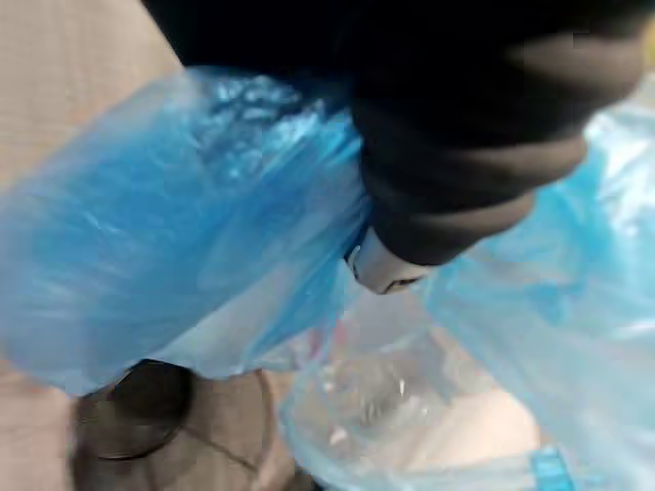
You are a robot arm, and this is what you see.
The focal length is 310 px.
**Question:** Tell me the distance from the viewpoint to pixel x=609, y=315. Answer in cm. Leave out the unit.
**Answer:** 11.0

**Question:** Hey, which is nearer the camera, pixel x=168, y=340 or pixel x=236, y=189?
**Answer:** pixel x=236, y=189

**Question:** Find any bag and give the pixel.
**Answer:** x=185, y=215

